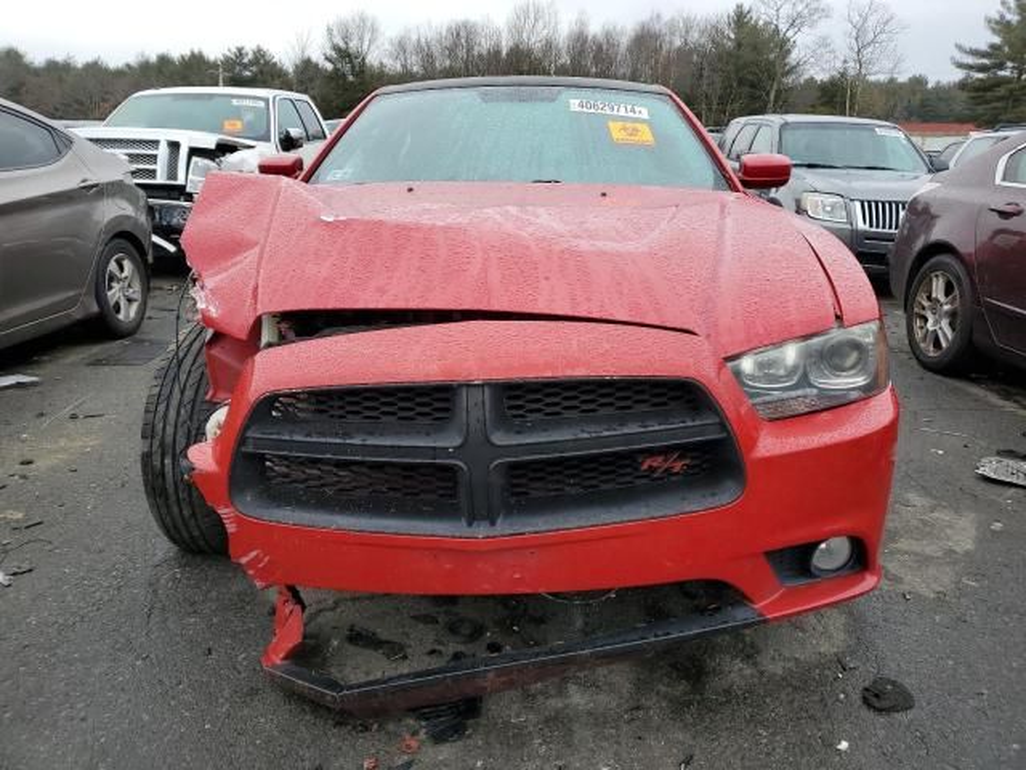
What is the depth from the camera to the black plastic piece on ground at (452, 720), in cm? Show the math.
Opposite edges: (414, 717), (482, 703)
Actual size across the line of sight ≈ 17.4 cm
Apparent size = √((482 − 414)² + (717 − 703)²) = 69 px
Focal length ≈ 810 px
Depth = focal length × actual size / apparent size = 810 × 17.4 / 69 = 204.3 cm
